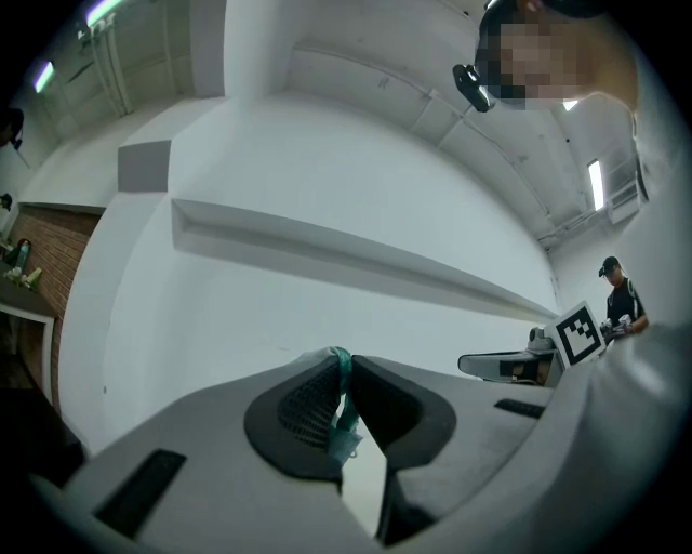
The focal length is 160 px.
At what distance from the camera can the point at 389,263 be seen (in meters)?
0.80

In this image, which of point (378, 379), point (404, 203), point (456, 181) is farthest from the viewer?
point (456, 181)

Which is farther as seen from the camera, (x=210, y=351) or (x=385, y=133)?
(x=385, y=133)

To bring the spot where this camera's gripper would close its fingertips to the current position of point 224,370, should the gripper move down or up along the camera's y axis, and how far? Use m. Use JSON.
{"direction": "down", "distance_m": 0.283}

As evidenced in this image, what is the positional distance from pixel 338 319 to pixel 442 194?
3.614ft

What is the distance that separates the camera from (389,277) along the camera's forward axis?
2.586ft

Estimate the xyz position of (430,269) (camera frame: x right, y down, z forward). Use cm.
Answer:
(45.1, -3.3, 80.3)

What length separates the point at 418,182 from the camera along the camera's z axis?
36.57 inches

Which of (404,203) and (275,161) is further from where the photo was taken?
(404,203)

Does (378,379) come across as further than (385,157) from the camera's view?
No

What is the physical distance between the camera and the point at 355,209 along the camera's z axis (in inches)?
25.86

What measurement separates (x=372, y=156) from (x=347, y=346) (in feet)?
3.50

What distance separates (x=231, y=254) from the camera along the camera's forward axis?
594 mm

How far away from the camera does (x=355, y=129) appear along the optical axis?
3.156 feet

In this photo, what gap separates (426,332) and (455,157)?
2126 millimetres

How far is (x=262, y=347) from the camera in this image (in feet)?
1.72

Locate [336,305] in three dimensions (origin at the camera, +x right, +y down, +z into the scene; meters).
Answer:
(-0.035, 0.121, 0.662)

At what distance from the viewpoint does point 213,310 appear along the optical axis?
0.51 meters

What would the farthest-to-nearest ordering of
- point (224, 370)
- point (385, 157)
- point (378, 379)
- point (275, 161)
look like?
point (385, 157) > point (275, 161) > point (224, 370) > point (378, 379)

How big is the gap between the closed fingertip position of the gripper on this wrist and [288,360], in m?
0.54

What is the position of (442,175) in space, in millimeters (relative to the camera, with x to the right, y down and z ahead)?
(821, -849, 1129)

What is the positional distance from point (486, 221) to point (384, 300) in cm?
128.7

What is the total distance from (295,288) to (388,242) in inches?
16.51

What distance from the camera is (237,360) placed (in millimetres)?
481

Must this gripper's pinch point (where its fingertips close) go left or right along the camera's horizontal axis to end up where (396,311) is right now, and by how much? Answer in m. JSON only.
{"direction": "right", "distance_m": 0.230}

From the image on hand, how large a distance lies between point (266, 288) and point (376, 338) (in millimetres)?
496

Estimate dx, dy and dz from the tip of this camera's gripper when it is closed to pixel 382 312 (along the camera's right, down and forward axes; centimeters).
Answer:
(15.7, 10.8, 60.3)
